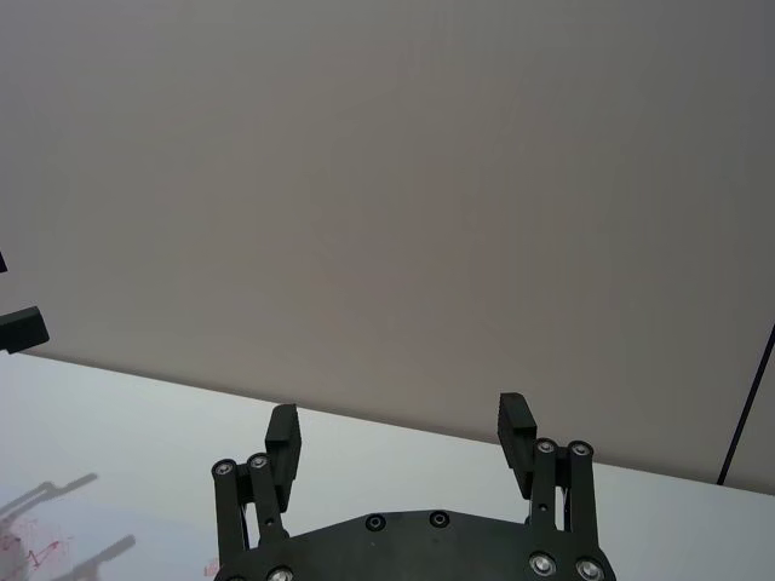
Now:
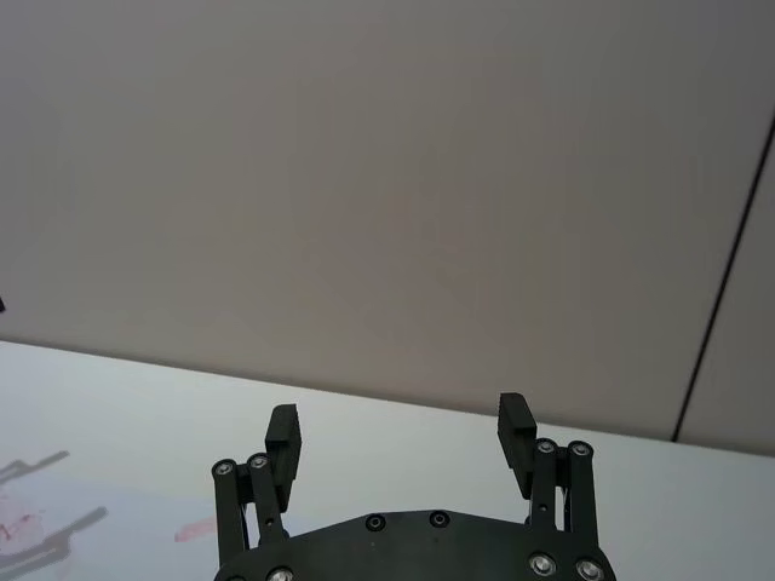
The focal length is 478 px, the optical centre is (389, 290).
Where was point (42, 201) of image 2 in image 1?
[79, 219]
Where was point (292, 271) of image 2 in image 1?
[325, 296]
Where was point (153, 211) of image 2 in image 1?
[187, 232]
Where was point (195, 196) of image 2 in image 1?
[230, 219]
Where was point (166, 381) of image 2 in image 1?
[194, 403]
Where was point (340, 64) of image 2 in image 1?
[383, 91]
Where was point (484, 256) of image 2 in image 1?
[524, 287]
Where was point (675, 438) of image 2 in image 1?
[720, 482]
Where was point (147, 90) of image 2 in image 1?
[187, 113]
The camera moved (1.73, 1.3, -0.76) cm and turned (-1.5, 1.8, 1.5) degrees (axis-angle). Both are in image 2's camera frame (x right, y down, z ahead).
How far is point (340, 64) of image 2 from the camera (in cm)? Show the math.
Match in image 1: (383, 91)
Lens distortion: small
With the camera's turn undone = (383, 91) rotated by (1.5, -1.8, -1.5) degrees = (362, 76)
Disparity in x = 362 - 340 = 22 px
Pixels from centre = 362 - 389 = -27 px
Depth = (focal length * move right - pixels from centre * move ahead) / disparity = (478 * 1.73 - (-27) * (-0.76)) / 22 = (826.94 - 20.52) / 22 = 806.42 / 22 = 36.7 cm
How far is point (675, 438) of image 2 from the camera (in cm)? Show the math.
Match in image 1: (720, 482)
Lens distortion: small
With the camera's turn undone = (720, 482) rotated by (1.5, -1.8, -1.5) degrees = (700, 456)
Disparity in x = 700 - 675 = 25 px
Pixels from centre = 700 - 389 = 311 px
Depth = (focal length * move right - pixels from centre * move ahead) / disparity = (478 * 1.73 - 311 * (-0.76)) / 25 = (826.94 - (-236.36)) / 25 = 1063.3 / 25 = 42.5 cm
